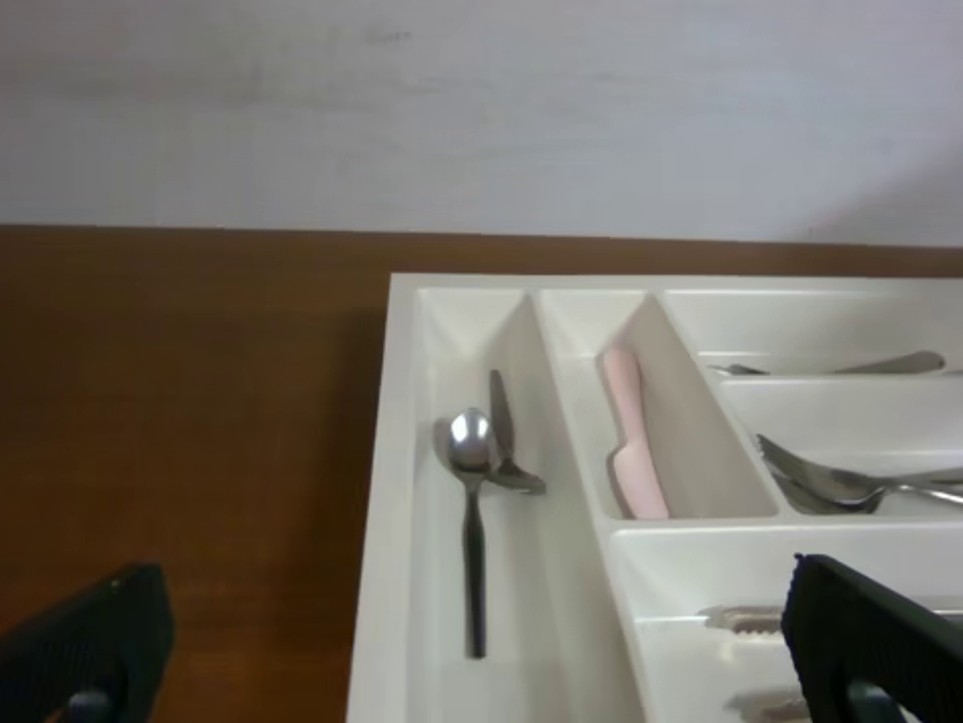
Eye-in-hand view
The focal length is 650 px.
Operator: For this image, determine the depth of the thin utensil at (510, 474).
1. 34.1 cm
2. 74.5 cm
Robot: 1
Operator: how far till the fingertips are even with the fork at (849, 489)
1. 20.6 cm
2. 5.8 cm
3. 10.9 cm
Robot: 1
Operator: To get my fingers lined up with the thin utensil at (510, 474), which way and how far do I move sideways in cm?
Robot: 1.5 cm right
Operator: How much more must the gripper move forward for its fingers to be level with the spoon at (470, 424)?
1. 21.9 cm
2. 47.3 cm
Robot: 1
